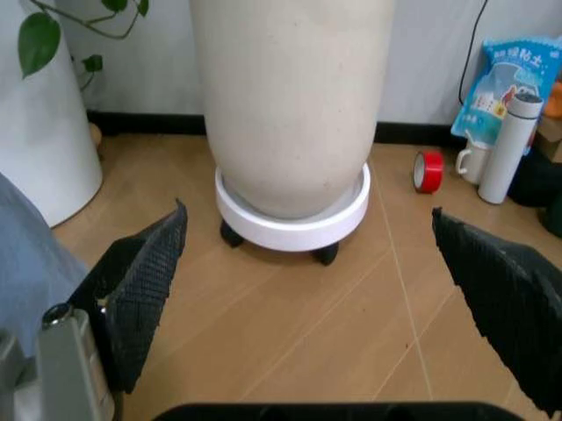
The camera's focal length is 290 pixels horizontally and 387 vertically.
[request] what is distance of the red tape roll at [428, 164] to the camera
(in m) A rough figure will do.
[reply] 0.82 metres
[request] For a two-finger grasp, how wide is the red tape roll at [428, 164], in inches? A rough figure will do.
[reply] 3 inches
